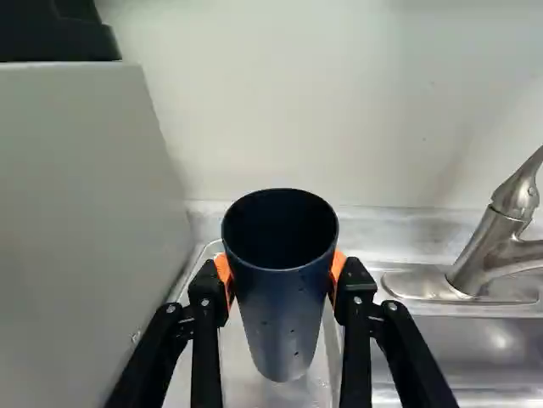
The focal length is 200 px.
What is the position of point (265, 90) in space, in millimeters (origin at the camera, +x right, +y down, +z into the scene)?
(-22, -184, 309)

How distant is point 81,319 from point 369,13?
17.99 inches

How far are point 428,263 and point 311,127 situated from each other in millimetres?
350

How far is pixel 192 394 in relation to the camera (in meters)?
0.080

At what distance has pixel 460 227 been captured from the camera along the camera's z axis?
1.263 ft

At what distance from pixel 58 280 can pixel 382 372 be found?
1.227ft

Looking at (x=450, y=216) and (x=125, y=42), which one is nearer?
(x=125, y=42)

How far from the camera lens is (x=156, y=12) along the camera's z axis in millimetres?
268

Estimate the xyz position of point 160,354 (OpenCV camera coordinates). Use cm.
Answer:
(-5.9, 7.0, 9.9)

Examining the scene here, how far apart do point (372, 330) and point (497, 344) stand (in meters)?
0.349

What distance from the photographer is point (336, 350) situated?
0.256 m

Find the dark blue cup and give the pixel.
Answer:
(285, 309)

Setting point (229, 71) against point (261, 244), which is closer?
point (261, 244)

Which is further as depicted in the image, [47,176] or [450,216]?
[450,216]

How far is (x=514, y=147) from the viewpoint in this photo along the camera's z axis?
32.2 centimetres

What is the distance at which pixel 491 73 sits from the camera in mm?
272

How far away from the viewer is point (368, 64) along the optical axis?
0.920ft

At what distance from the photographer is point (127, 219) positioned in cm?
23.2
